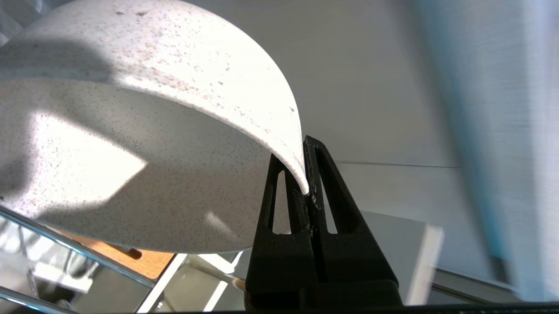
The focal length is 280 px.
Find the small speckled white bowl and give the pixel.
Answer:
(144, 144)

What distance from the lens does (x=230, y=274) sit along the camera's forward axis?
1.086 ft
